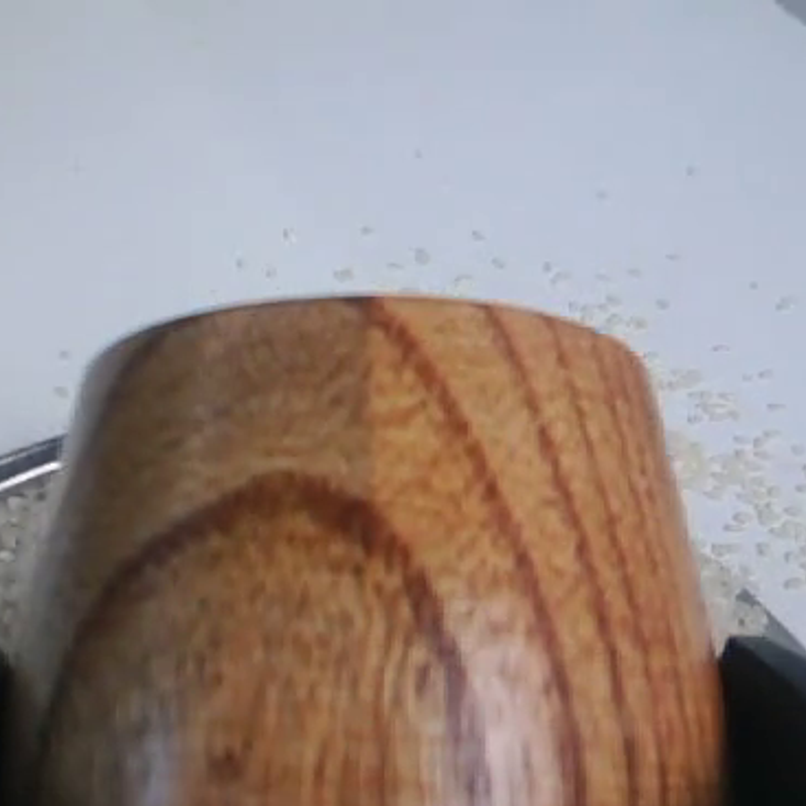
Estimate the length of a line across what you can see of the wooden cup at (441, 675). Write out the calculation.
Actual size ≈ 6.2 cm
Edge pixels: (18, 675), (714, 675)
Apparent size = 714 - 18 = 696 px
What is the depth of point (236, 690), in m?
0.082
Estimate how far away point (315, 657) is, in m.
0.082
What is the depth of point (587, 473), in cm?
9.3
